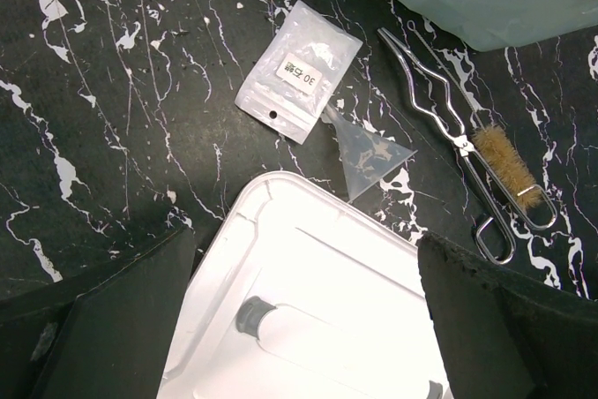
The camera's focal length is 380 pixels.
* **the white packet actual length:** 9cm
* **the white packet width across:** 6cm
* **Euclidean the white lid @ (301, 253)–the teal bin @ (504, 11):** 22cm
